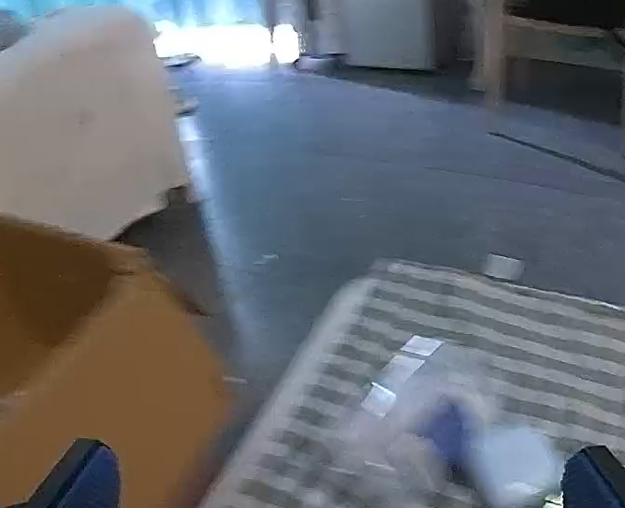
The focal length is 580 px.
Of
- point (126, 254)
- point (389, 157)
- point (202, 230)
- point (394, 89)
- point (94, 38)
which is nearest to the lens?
point (126, 254)

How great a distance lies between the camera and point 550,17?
1448mm

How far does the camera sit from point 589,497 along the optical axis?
3.40 inches

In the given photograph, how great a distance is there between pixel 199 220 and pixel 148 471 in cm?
137.4

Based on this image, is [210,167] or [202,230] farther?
[210,167]

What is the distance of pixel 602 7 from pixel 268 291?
117.3 centimetres

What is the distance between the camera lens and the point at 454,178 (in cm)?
160.9

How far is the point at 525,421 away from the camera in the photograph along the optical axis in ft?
1.064

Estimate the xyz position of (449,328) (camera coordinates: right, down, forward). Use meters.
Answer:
(0.096, 0.052, 0.395)

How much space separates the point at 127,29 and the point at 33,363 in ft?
3.470

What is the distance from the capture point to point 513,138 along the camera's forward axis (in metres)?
1.761

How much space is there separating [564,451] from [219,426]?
211 millimetres

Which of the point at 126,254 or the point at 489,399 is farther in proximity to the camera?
the point at 126,254

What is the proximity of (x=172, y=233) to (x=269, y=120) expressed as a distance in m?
0.746

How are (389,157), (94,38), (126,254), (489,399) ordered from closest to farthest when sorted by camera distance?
(489,399), (126,254), (94,38), (389,157)

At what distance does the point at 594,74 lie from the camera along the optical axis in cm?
215.3

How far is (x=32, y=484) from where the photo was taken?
24.4 cm

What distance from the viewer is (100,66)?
1.264 meters

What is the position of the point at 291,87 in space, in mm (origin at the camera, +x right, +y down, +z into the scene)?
(-95, -720, 2430)

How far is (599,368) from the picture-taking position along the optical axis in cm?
34.4

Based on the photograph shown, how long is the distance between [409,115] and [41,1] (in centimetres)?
209.8

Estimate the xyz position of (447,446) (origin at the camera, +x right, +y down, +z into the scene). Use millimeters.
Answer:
(69, 99, 281)

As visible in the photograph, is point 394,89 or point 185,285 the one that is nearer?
point 185,285
